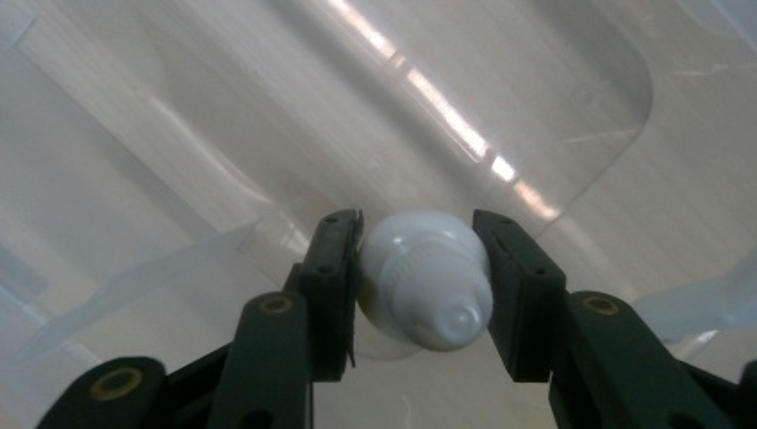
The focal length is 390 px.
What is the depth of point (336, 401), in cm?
18.3
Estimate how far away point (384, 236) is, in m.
0.09
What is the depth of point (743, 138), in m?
0.16
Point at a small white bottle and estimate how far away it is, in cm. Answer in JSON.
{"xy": [424, 261], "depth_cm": 7.5}
